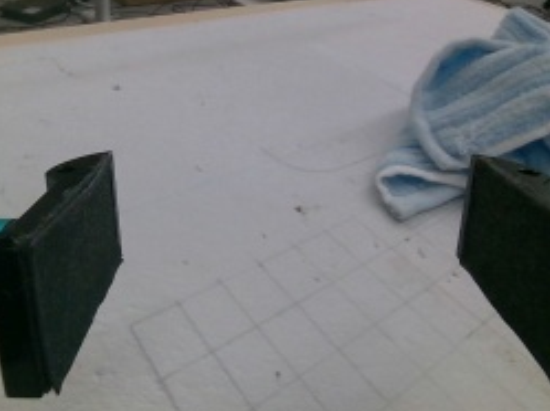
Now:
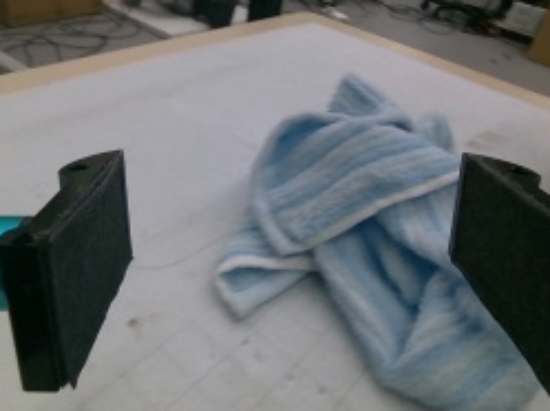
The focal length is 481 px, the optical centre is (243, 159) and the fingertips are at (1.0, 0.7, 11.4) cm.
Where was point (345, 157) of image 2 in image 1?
[516, 80]
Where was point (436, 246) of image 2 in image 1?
out of view
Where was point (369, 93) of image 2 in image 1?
[539, 27]
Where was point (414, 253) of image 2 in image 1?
out of view
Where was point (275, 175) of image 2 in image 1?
[434, 99]
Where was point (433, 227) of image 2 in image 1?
out of view
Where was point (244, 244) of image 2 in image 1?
[403, 157]
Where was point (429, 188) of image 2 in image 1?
out of view
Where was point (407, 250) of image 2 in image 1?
out of view
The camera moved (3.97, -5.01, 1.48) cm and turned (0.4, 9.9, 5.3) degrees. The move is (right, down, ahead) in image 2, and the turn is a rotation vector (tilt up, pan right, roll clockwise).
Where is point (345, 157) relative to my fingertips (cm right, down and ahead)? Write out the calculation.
In image 1: (516, 80)
Lens distortion: small
Without the rotation = (516, 80) rotated by (-0.4, -9.9, -5.3) degrees = (407, 70)
Disparity in y = 70 - 157 = -87 px
Pixels from centre = 70 - 159 = -89 px
Depth = (focal length * move down - pixels from centre * move ahead) / disparity = (481 * (-5.01) - (-89) * 1.48) / (-87) = (-2409.81 - (-131.72)) / (-87) = -2278.09 / (-87) = 26.2 cm
Right of the camera = (x - centre x) * depth / focal length = (345 - 243) * 26.2 / 481 = 5.6 cm
Down from the camera = (y - centre y) * depth / focal length = (157 - 159) * 26.2 / 481 = -0.1 cm
From the fingertips = (right, down, depth) - fingertips = (5.6, -0.1, 26.2) - (1.0, 0.7, 11.4) = (4.6, -0.8, 14.8) cm
Is that point where the fingertips would close? no
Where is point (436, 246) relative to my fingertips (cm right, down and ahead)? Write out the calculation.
In image 1: out of view, so can't triangulate
Estimated depth ~ 22.8 cm
Right of the camera = (x - centre x) * depth / focal length = (436 - 243) * 22.8 / 481 = 9.1 cm
Down from the camera = (y - centre y) * depth / focal length = (246 - 159) * 22.8 / 481 = 4.1 cm
From the fingertips = (right, down, depth) - fingertips = (9.1, 4.1, 22.8) - (1.0, 0.7, 11.4) = (8.1, 3.4, 11.4) cm
Is that point where the fingertips would close? no
